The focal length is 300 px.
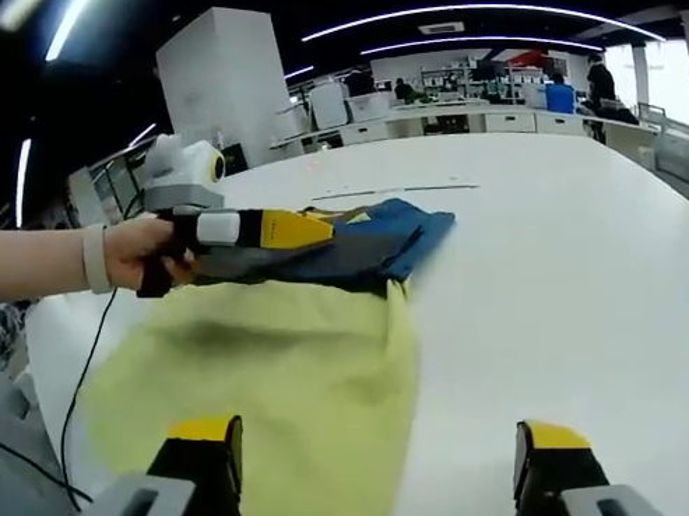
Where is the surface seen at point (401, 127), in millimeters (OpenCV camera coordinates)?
(513, -1238, 2552)

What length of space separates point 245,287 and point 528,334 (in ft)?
0.894

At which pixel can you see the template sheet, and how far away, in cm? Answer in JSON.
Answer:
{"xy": [274, 388], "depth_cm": 17.7}

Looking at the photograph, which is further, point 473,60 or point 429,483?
point 473,60

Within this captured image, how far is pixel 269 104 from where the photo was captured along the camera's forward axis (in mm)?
2791

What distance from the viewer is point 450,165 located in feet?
1.781

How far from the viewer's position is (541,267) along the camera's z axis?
0.213 metres

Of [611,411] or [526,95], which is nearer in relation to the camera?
[611,411]

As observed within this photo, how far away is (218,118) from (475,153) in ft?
8.791

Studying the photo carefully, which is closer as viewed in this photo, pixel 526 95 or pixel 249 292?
pixel 249 292

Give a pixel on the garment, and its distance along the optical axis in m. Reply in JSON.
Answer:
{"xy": [358, 245], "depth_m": 0.298}

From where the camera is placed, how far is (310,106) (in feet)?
7.555

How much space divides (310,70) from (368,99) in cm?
425.5

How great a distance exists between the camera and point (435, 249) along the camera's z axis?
11.03 inches

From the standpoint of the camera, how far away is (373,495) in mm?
103

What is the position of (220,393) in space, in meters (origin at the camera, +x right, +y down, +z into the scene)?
(-0.093, 0.095, 0.183)

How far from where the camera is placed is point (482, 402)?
0.132 meters

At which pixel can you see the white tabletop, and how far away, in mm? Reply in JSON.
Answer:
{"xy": [610, 290], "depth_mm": 164}

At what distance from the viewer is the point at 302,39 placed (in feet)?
13.532

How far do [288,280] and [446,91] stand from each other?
600.2cm
